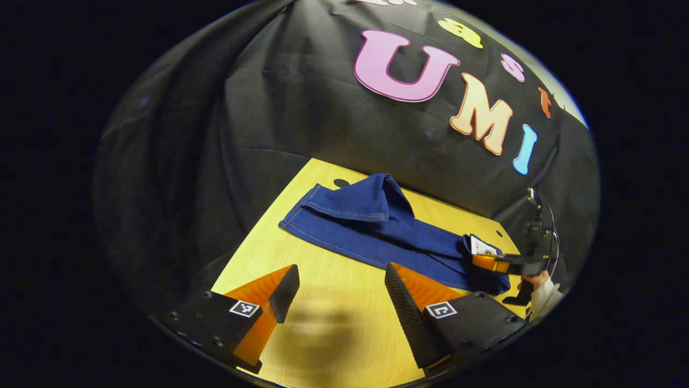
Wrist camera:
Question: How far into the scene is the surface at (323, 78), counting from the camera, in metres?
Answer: It's about 0.429 metres away.

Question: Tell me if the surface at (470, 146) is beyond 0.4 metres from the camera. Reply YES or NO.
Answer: YES

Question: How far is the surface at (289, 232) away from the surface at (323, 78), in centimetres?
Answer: Best guess: 52.2 centimetres.

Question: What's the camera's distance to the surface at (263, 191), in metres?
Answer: It's about 0.706 metres away.

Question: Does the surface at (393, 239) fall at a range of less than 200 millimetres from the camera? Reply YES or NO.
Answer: NO

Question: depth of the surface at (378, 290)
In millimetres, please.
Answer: 262 millimetres.

